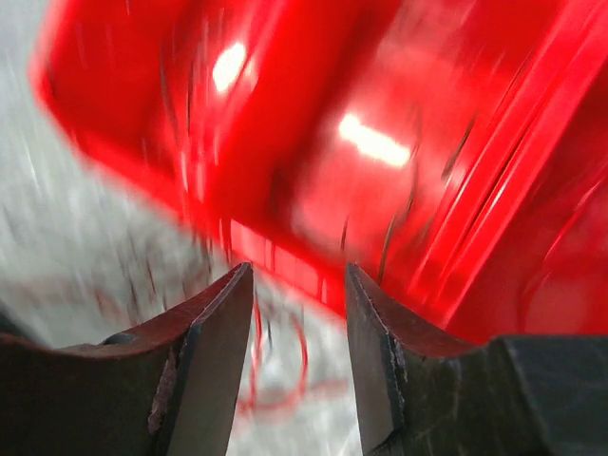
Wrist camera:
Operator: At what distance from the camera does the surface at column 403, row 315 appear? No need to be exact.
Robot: Maybe 9cm.
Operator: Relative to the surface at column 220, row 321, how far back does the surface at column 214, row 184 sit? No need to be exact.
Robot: Around 8cm, I think.
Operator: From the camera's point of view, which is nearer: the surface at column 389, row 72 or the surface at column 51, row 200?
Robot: That would be the surface at column 389, row 72.
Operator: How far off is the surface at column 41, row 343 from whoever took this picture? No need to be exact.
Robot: Maybe 32cm.
